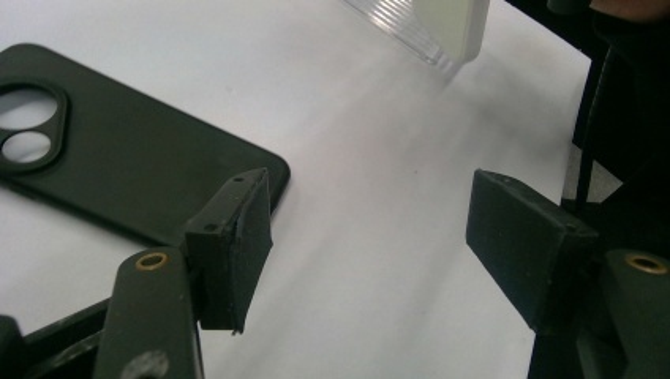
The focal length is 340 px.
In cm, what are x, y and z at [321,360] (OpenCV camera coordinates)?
(-0.6, 8.2, 16.3)

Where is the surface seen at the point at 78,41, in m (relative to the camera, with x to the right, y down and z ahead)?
(-0.158, -0.091, 0.209)

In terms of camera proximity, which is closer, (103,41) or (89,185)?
(89,185)

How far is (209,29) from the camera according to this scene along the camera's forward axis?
251 mm

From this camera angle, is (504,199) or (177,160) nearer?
(504,199)

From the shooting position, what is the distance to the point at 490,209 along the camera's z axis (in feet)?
0.31

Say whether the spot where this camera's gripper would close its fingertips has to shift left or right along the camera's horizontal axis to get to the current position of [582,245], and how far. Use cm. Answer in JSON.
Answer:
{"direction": "right", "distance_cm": 4.0}

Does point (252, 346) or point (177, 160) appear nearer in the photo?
point (252, 346)

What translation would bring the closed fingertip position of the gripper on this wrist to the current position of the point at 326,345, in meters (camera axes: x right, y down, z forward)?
(-0.014, 0.074, 0.055)

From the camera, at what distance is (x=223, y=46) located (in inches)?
9.70

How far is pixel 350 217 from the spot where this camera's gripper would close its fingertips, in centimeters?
9.8

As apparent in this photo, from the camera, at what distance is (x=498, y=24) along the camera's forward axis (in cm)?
41.2

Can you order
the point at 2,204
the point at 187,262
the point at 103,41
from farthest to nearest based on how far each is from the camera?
1. the point at 103,41
2. the point at 2,204
3. the point at 187,262

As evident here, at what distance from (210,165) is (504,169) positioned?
0.23m

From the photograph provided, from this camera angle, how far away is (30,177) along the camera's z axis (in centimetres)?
15.2

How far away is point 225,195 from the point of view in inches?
3.44

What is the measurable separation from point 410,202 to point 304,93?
4.26 inches

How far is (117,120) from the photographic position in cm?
17.8

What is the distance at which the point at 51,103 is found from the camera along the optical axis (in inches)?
7.03

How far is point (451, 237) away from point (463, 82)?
172 mm

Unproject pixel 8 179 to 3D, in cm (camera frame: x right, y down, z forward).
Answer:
(-14.3, -0.5, 14.9)

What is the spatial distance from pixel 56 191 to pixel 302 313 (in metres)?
0.13

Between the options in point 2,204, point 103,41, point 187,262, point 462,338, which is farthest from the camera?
point 103,41

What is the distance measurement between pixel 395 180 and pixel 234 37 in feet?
0.53

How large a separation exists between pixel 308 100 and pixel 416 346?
173 mm

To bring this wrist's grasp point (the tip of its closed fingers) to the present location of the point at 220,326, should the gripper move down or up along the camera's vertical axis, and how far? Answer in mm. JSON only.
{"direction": "down", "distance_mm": 28}

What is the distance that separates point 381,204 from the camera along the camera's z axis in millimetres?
221
